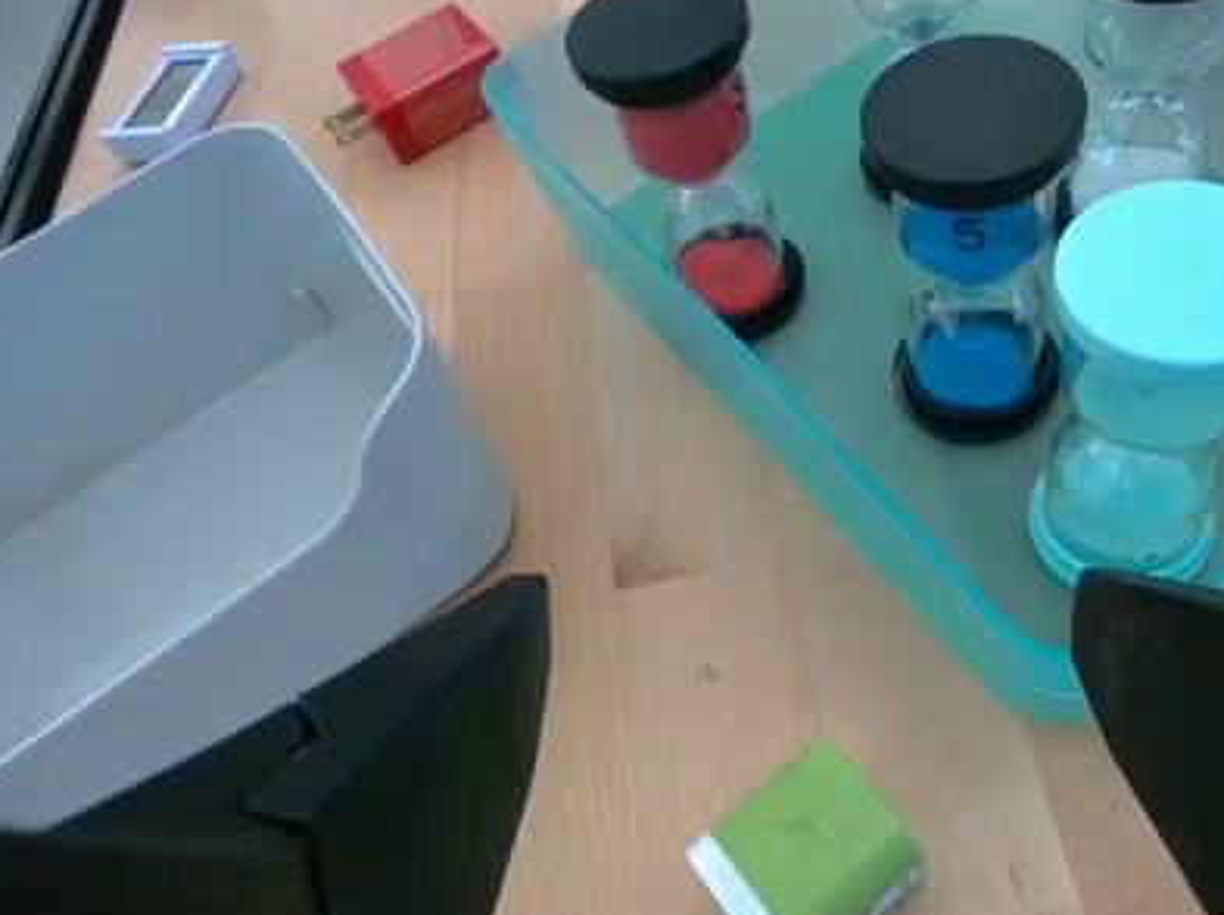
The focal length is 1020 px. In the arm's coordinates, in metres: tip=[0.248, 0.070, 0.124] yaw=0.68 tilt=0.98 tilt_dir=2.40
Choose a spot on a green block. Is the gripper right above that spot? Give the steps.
Green block: pixel (805, 854)
Going straight down, the gripper lands at: (910, 856)
Gap right in the image ≈ -0.020 m
Gap up in the image ≈ 0.001 m
Image right, in the arm's axes = (cos(yaw), sin(yaw)) = (cos(0.68), sin(0.68)) = (0.778, 0.629)
Image up, in the arm's axes = (-sin(yaw), cos(yaw)) = (-0.629, 0.778)
Move = gap right * image right + gap up * image up = -0.020 * (0.778, 0.629) + 0.001 * (-0.629, 0.778) = (-0.016, -0.012) m
New position = tip + move = (0.248, 0.070) + (-0.016, -0.012) = (0.232, 0.058) m
Length of the move = sqrt((-0.016)^2 + (-0.012)^2) = 0.02000 m
Lined up (within 0.02 m)? 0.02000 >= 0.02, so no
